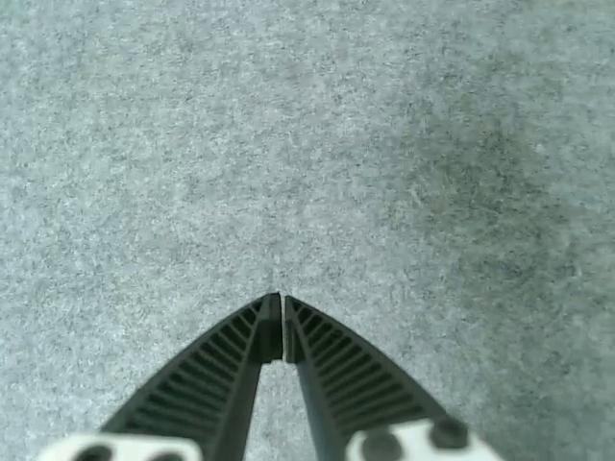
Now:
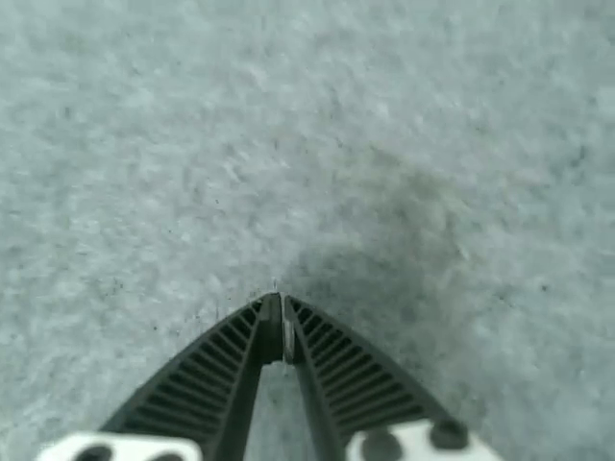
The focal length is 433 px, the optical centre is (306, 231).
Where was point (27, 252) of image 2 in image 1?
[284, 243]
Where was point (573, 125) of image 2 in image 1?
out of view
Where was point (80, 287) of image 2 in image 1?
[318, 269]
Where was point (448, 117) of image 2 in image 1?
[592, 150]
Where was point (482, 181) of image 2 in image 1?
[607, 210]
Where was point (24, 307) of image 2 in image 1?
[288, 279]
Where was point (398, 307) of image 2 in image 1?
[523, 302]
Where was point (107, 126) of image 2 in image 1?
[324, 149]
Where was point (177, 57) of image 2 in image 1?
[371, 83]
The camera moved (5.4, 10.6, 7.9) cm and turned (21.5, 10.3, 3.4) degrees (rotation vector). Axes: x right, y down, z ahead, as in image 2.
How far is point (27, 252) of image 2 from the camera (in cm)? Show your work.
Match in image 1: (284, 243)
Lens distortion: small
Without the rotation = (284, 243) rotated by (-21.5, -10.3, -3.4) degrees = (204, 423)
Shift in x = 204 - 27 = 177 px
Pixels from centre = 204 - 306 = -102 px
Depth = (focal length × move right - pixels from centre × move ahead) / shift = (433 × 5.4 - (-102) × 7.9) / 177 = (2338.2 - (-805.8)) / 177 = 3144 / 177 = 17.8 cm
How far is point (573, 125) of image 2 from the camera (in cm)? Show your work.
Match in image 1: out of view, so can't triangulate
Depth ≈ 22.0 cm
